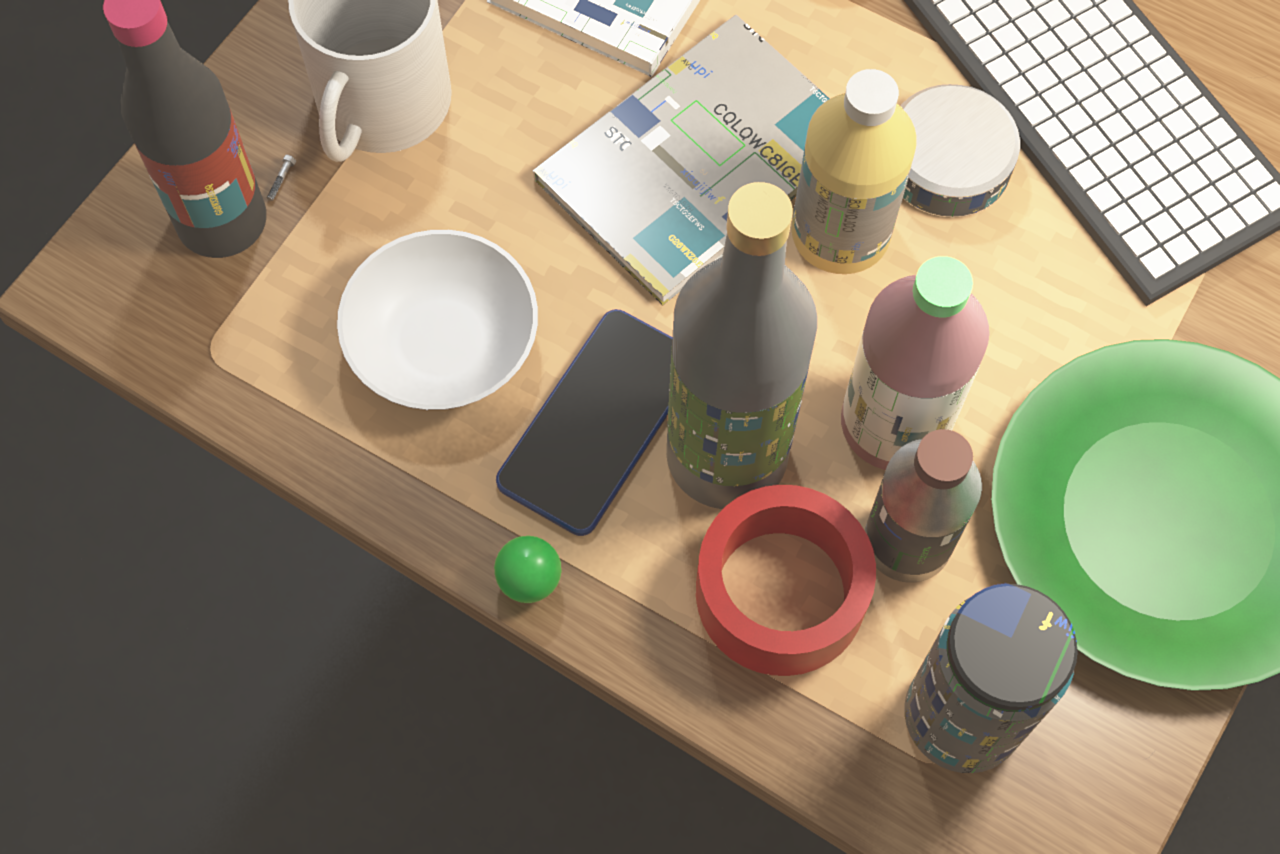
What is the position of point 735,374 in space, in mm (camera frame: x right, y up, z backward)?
(49, 27, -928)

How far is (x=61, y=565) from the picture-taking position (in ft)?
6.705

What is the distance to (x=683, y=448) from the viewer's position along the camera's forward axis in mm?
1049

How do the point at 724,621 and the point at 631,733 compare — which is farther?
the point at 631,733

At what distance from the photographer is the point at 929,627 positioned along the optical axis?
107.5 centimetres

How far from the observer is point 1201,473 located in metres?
1.110

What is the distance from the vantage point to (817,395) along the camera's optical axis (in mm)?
1133

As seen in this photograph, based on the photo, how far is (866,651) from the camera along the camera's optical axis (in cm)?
106.9

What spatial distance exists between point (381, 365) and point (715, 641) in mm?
272

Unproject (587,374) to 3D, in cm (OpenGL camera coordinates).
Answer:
(-3.3, 3.3, -112.9)

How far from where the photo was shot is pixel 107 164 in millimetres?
2248

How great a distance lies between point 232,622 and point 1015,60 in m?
1.171

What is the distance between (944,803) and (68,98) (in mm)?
1665

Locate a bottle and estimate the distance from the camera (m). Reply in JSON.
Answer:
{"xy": [914, 360], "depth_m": 0.985}

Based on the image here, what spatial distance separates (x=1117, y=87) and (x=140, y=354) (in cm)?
66.4

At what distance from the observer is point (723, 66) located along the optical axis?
121.2 cm

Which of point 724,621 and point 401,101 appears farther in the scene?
point 401,101

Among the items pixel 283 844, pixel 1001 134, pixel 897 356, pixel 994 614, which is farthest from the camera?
pixel 283 844
